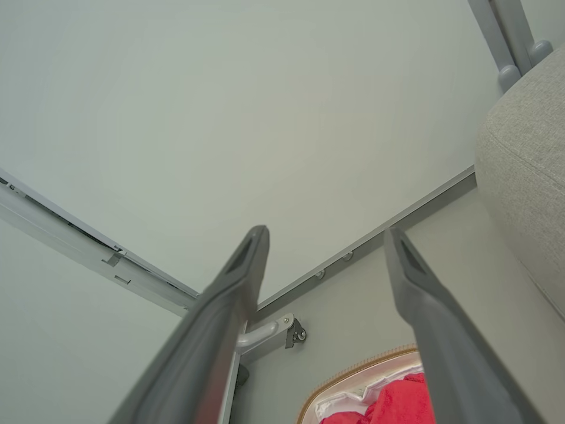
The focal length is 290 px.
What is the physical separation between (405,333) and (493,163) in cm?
41.4

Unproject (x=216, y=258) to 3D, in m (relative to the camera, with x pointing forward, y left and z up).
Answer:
(0.834, 0.182, -0.131)

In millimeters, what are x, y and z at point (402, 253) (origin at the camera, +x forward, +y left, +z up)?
(89, -38, -13)

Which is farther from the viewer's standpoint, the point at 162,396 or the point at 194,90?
the point at 194,90

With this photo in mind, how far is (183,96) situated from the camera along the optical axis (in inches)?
23.29

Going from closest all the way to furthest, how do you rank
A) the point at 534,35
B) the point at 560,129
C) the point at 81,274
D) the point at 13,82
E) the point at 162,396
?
the point at 162,396, the point at 560,129, the point at 534,35, the point at 13,82, the point at 81,274

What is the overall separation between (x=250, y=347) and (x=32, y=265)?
1.756 feet

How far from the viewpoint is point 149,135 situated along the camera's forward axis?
2.095 feet

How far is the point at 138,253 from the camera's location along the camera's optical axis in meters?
0.834

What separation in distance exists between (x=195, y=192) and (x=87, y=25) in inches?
14.39

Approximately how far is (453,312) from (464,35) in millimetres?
624

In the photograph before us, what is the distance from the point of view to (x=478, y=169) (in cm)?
35.1

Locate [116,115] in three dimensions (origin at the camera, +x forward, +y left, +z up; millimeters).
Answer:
(613, 331, 194)

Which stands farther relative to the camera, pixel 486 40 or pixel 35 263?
pixel 35 263

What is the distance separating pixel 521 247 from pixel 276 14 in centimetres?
52.2

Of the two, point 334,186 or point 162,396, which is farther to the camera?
point 334,186

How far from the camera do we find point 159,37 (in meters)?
0.531

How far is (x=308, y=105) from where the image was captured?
0.586m

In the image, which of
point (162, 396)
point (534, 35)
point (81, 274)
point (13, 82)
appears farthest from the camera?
point (81, 274)

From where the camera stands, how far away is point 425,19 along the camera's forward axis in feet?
1.587

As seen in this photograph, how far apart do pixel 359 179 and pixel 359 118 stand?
143 millimetres

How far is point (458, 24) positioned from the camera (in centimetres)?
48.1

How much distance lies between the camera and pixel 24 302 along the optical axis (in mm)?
572
